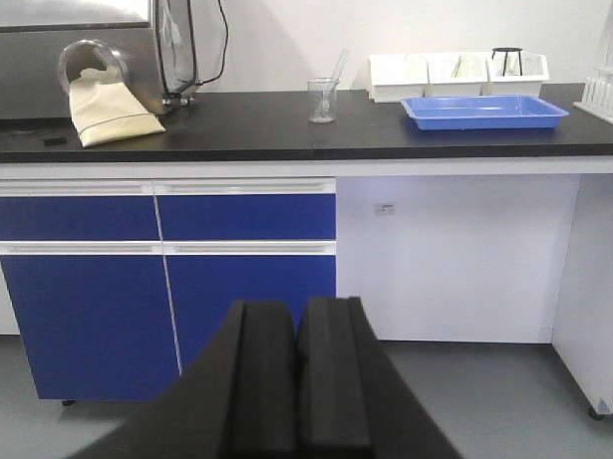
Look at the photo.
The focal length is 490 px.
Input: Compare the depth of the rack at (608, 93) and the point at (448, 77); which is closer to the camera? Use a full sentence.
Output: Comparing the rack at (608, 93) with the point at (448, 77), the nearer to the camera is the rack at (608, 93).
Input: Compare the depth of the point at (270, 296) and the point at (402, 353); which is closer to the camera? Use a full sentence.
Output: Comparing the point at (270, 296) with the point at (402, 353), the nearer to the camera is the point at (270, 296).
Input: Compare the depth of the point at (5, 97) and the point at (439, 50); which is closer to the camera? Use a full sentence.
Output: Comparing the point at (5, 97) with the point at (439, 50), the nearer to the camera is the point at (5, 97).
